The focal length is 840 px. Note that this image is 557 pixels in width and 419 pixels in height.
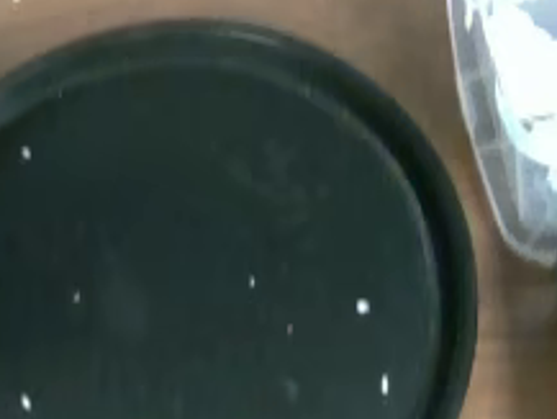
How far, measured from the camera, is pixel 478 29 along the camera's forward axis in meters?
0.393

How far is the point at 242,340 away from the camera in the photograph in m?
0.445

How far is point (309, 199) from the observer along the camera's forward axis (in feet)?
1.560

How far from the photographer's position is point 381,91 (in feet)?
1.569

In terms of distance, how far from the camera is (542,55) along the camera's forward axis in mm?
429

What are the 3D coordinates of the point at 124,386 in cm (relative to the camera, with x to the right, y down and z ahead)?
(-8.3, 9.5, 44.4)

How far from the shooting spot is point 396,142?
472mm

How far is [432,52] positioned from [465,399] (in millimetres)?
202

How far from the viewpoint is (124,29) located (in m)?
0.534

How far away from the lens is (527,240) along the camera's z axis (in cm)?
43.9

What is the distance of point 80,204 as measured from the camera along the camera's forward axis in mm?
501

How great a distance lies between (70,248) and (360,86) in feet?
0.625

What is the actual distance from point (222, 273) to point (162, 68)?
0.498ft

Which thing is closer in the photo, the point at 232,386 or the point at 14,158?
the point at 232,386

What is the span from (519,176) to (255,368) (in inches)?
6.15

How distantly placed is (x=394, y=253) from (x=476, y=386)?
75mm

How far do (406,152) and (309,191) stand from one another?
55mm

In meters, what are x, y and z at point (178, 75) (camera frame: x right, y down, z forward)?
(-0.065, -0.085, 0.532)

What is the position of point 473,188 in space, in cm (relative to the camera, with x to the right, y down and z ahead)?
(9.7, -1.1, 46.7)

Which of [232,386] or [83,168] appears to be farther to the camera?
[83,168]
